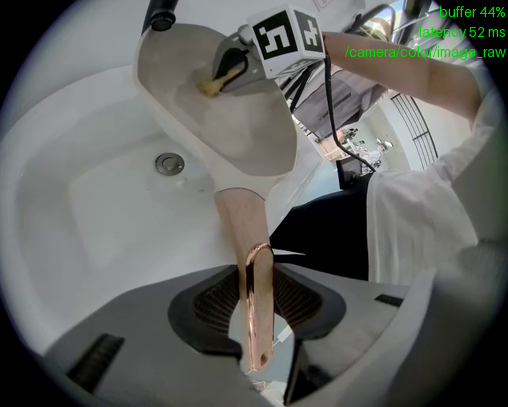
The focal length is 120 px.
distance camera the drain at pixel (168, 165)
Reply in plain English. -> I'd estimate 19.3 centimeters.
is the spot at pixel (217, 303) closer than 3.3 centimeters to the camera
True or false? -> False
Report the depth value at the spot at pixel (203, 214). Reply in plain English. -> 19.7 centimeters from the camera.
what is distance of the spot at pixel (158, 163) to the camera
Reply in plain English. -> I'd estimate 18.3 centimeters.
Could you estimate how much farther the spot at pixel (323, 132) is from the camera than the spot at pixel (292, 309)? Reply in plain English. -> Depth difference is 56.0 centimeters.
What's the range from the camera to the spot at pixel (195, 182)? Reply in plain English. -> Approximately 20.8 centimeters.
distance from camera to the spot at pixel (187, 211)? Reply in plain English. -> Somewhere near 18.7 centimeters.
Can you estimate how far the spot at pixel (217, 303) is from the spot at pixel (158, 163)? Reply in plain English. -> ~24.3 centimeters
